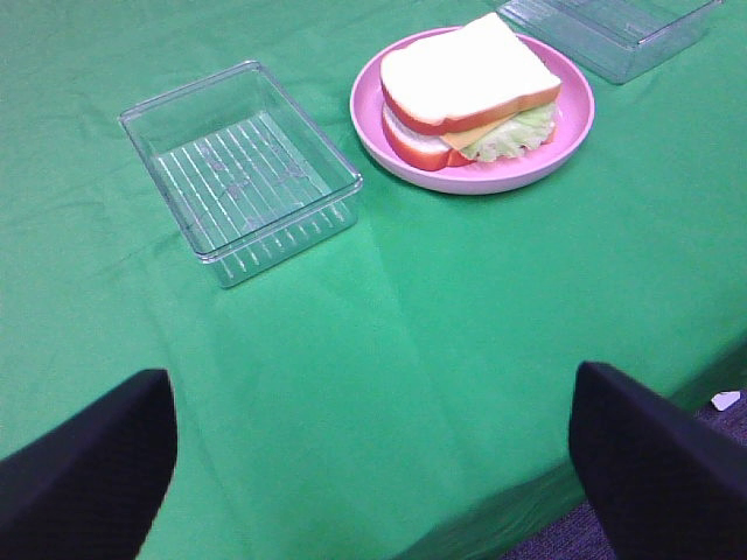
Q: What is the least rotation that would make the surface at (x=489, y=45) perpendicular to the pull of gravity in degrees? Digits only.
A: 2
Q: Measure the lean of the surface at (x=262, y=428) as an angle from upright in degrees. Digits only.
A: 90
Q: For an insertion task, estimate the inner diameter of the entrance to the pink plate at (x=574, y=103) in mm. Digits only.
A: 200
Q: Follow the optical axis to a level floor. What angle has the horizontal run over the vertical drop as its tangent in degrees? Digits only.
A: 35
